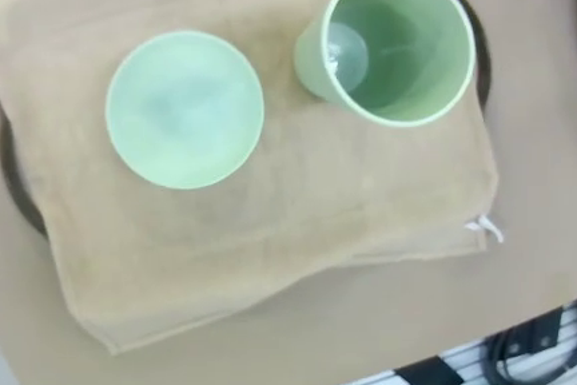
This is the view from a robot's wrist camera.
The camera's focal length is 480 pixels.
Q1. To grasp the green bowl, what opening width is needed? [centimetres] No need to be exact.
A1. Approx. 12 centimeters.

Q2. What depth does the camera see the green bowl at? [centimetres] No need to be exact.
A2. Approx. 36 centimeters.

